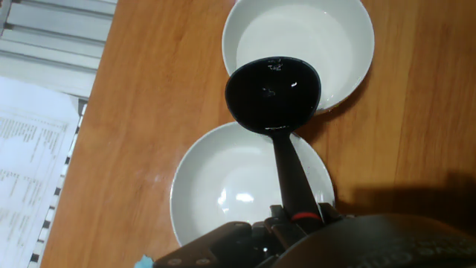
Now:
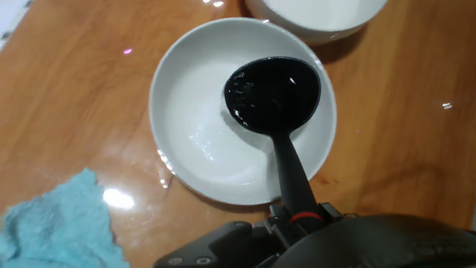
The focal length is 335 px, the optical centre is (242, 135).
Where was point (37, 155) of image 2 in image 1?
[107, 252]
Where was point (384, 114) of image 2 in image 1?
[402, 156]
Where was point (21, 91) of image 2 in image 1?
[86, 203]
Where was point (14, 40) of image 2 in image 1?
[73, 163]
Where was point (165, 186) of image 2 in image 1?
hidden
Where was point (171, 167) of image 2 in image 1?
hidden
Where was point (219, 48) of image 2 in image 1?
[224, 142]
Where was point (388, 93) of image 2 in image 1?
[404, 133]
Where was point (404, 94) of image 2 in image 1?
[422, 131]
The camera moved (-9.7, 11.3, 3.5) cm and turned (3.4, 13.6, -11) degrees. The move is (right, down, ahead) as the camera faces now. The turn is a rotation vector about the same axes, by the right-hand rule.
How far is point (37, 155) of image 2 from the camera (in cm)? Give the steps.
Same point in image 1: (107, 252)
Lens distortion: small
With the camera's turn undone = (107, 252) rotated by (-3.4, -13.6, 11) degrees = (-29, 253)
Shift in y = 253 - 155 = 98 px
Pixels from centre = 253 - 135 = 118 px
Depth = (focal length × move down - pixels from centre × move ahead) / shift = (335 × 11.3 - 118 × 3.5) / 98 = (3785.5 - 413) / 98 = 3372.5 / 98 = 34.4 cm
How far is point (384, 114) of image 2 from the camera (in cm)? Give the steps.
Same point in image 1: (402, 156)
Lens distortion: small
With the camera's turn undone = (402, 156) rotated by (-3.4, -13.6, 11) degrees = (306, 195)
Shift in y = 195 - 114 = 81 px
Pixels from centre = 195 - 135 = 60 px
Depth = (focal length × move down - pixels from centre × move ahead) / shift = (335 × 11.3 - 60 × 3.5) / 81 = (3785.5 - 210) / 81 = 3575.5 / 81 = 44.1 cm
